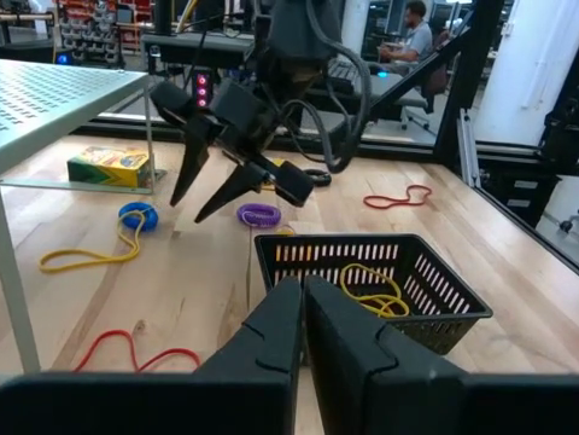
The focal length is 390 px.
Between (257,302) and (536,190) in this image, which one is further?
(536,190)

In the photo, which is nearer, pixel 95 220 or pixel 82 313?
pixel 82 313

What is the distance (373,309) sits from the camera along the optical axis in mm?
345

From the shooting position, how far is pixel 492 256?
470 mm

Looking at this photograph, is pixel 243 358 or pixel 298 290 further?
pixel 298 290

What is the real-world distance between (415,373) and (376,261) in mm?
320

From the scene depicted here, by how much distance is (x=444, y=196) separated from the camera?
631mm

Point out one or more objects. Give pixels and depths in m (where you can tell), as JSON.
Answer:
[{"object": "basket", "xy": [367, 284], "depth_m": 0.371}, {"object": "blue ring roll", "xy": [134, 220]}, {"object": "purple band", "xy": [259, 215]}]

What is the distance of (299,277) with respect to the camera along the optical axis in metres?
0.36

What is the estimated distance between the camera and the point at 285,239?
34.1 cm

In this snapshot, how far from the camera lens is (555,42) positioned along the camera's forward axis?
10.953ft

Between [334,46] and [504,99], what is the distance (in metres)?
4.02

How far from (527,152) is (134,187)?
78.5 cm

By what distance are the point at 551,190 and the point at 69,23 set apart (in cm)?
472.8

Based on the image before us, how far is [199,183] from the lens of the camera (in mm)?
571

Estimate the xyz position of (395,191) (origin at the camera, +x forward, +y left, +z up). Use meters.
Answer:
(0.629, -0.166, 0.041)

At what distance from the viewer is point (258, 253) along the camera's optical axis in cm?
31.3

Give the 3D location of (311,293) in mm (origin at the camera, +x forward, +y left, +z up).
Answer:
(95, -5, -18)
